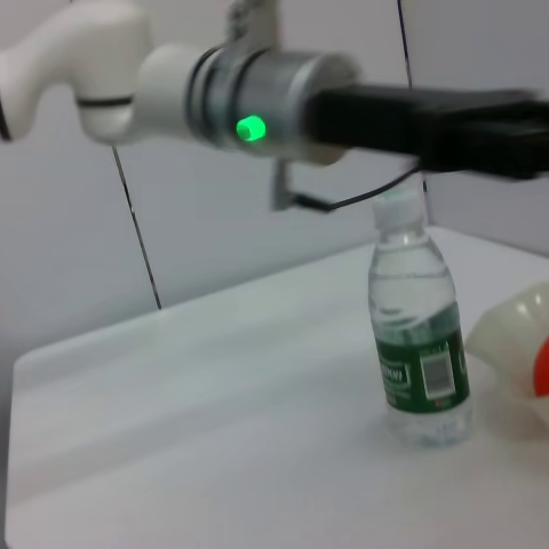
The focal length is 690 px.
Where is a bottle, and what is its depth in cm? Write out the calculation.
Location: (413, 305)
Endpoints: (394, 192), (436, 445)
Size in pixels = √((436 - 394)² + (445 - 192)²) = 256 px
True size ≈ 18.0 cm
Depth = focal length × true size / size in pixels = 690 × 18.0 / 256 = 48.5 cm
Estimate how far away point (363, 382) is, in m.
0.600
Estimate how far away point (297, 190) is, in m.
0.935
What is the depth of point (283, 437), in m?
0.543
